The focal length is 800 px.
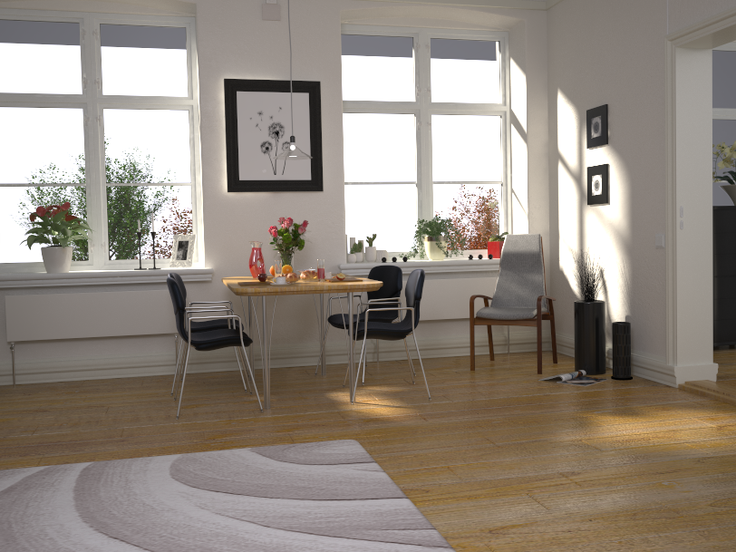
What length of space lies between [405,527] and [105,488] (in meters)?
1.34

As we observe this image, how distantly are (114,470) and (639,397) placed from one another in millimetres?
3070

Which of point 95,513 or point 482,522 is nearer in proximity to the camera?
point 482,522

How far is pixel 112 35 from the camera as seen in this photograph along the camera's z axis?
639 cm

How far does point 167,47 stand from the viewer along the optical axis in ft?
21.3

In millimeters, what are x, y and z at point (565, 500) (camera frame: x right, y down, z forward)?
(755, 860, 3053)

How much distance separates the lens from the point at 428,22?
6.87 metres

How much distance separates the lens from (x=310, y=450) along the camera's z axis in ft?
12.6

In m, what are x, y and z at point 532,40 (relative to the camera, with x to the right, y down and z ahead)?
(1.39, -2.00, 6.76)

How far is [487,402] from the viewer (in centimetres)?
485

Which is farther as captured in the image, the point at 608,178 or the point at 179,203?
the point at 179,203

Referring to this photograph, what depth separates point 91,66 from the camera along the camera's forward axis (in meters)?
6.32

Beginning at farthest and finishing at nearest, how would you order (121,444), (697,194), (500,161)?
(500,161)
(697,194)
(121,444)

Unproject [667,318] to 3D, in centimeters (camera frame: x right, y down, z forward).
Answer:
(196, 28, 518)

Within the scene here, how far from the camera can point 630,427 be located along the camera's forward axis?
415 cm

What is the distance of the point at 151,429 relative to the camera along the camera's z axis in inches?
174

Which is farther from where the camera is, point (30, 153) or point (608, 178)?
point (30, 153)

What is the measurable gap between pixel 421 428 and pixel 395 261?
2.48 m

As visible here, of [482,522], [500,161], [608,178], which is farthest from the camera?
[500,161]

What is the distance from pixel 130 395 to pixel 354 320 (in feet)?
5.27

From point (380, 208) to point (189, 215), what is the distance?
1.60 meters

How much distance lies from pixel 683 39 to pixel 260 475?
3.67 meters

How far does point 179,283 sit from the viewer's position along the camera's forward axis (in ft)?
18.6
